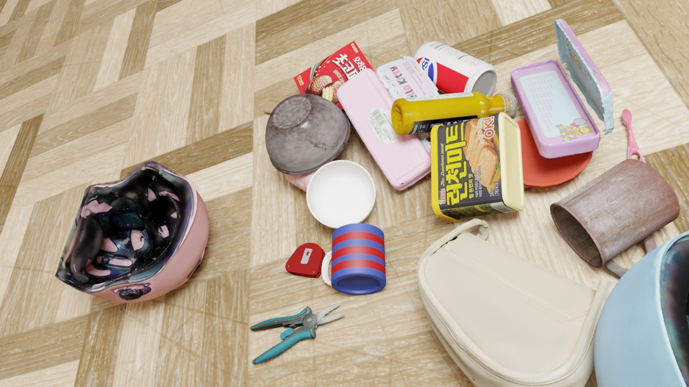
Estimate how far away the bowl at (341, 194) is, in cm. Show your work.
Opposite edges: (305, 194), (376, 194)
Actual size ≈ 10.8 cm
Size in pixels = 376 − 305 = 71 px
Focal length ≈ 490 px
Distance = focal length × actual size ÷ size in pixels = 490 × 10.8 ÷ 71 = 74.5 cm
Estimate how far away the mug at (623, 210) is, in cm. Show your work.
Opposite edges: (574, 251), (656, 170)
Actual size ≈ 13.5 cm
Size in pixels = √((656 − 574)² + (251 − 170)²) = 115 px
Distance = focal length × actual size ÷ size in pixels = 490 × 13.5 ÷ 115 = 57.5 cm
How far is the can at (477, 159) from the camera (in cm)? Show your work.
Opposite edges: (478, 117), (478, 215)
Actual size ≈ 13.2 cm
Size in pixels = 215 − 117 = 98 px
Distance = focal length × actual size ÷ size in pixels = 490 × 13.2 ÷ 98 = 66.0 cm
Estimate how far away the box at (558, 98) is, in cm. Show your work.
Opposite edges: (554, 24), (600, 137)
Actual size ≈ 16.4 cm
Size in pixels = √((600 − 554)² + (137 − 24)²) = 122 px
Distance = focal length × actual size ÷ size in pixels = 490 × 16.4 ÷ 122 = 65.9 cm
